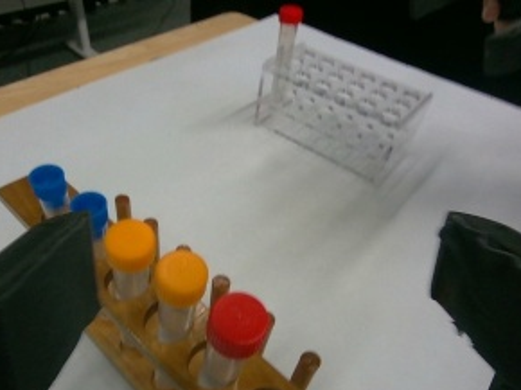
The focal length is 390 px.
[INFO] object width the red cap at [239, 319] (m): 0.019
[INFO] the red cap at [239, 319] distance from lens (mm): 131
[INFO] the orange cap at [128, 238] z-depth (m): 0.161
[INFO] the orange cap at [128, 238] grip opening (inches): 0.8
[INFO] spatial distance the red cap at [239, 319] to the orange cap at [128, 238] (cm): 6.0
